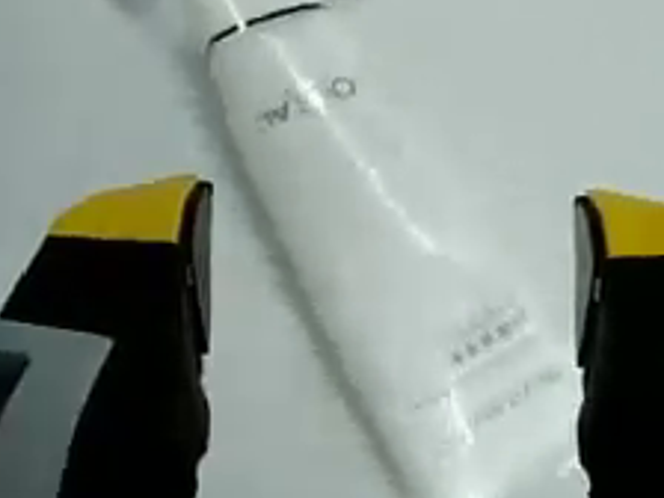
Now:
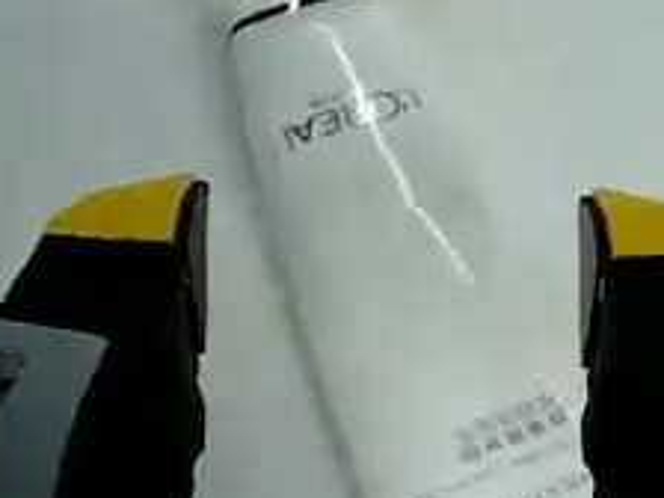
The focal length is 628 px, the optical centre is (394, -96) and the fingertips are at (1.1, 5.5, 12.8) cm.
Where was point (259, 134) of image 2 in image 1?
[242, 136]
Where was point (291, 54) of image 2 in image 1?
[270, 57]
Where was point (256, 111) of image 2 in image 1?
[237, 116]
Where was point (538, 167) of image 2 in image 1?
[490, 151]
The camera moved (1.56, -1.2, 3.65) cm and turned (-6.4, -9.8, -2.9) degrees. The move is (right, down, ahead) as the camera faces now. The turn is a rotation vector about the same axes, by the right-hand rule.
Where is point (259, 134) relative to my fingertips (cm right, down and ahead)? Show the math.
Match in image 1: (242, 136)
Lens distortion: large, but it has little effect on this depth
With the camera's turn undone = (242, 136) rotated by (6.4, 9.8, 2.9) degrees = (346, 49)
Parallax in x = 346 - 259 = 87 px
Pixels from centre = 346 - 394 = -48 px
Depth = (focal length * move right - pixels from centre * move ahead) / parallax = (628 * 1.56 - (-48) * 3.65) / 87 = (979.68 - (-175.2)) / 87 = 1154.88 / 87 = 13.3 cm
Right of the camera ~ -3.1 cm
Down from the camera ~ 5.2 cm
From the fingertips = (right, down, depth) - fingertips = (-3.1, 5.2, 13.3) - (1.1, 5.5, 12.8) = (-4.2, -0.3, 0.5) cm
Between the fingers? maybe
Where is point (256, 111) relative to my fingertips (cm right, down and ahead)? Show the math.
Match in image 1: (237, 116)
Lens distortion: large, but it has little effect on this depth
With the camera's turn undone = (237, 116) rotated by (6.4, 9.8, 2.9) degrees = (342, 31)
Parallax in x = 342 - 256 = 86 px
Pixels from centre = 342 - 394 = -52 px
Depth = (focal length * move right - pixels from centre * move ahead) / parallax = (628 * 1.56 - (-52) * 3.65) / 86 = (979.68 - (-189.8)) / 86 = 1169.48 / 86 = 13.6 cm
Right of the camera ~ -3.2 cm
Down from the camera ~ 4.8 cm
From the fingertips = (right, down, depth) - fingertips = (-3.2, 4.8, 13.6) - (1.1, 5.5, 12.8) = (-4.3, -0.7, 0.8) cm
Between the fingers? maybe
